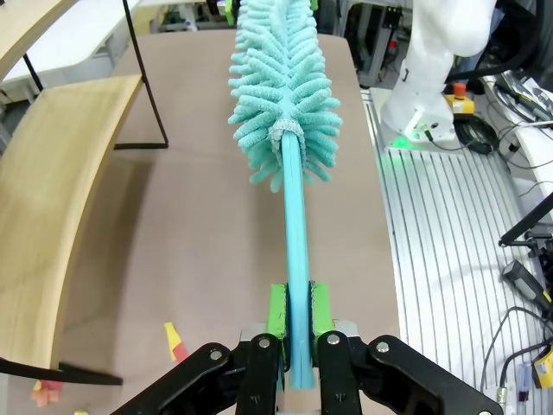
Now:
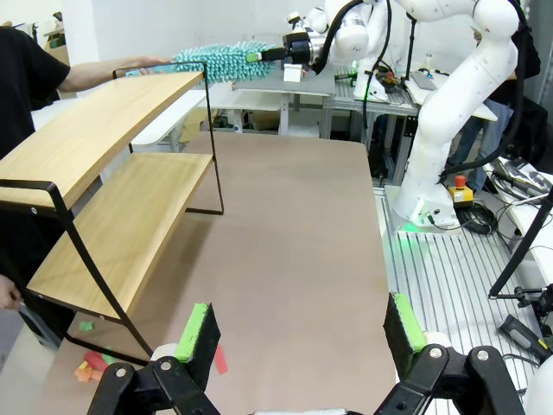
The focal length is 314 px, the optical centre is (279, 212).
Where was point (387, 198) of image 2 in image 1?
[374, 104]
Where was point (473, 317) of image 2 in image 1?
[477, 260]
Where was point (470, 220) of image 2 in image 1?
[469, 137]
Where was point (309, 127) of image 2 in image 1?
hidden
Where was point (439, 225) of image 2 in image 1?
[436, 141]
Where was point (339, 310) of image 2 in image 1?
[330, 279]
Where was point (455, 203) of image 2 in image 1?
[454, 115]
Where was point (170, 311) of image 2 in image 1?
[116, 301]
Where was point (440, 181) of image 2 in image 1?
[440, 91]
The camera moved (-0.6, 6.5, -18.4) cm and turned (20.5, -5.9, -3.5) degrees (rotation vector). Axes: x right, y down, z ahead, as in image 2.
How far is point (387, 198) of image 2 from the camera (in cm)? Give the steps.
In image 1: (374, 104)
Lens distortion: too large to triangulate
Depth ~ 102.7 cm
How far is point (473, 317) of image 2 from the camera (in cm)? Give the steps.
In image 1: (477, 260)
Lens distortion: too large to triangulate
Depth ~ 66.2 cm
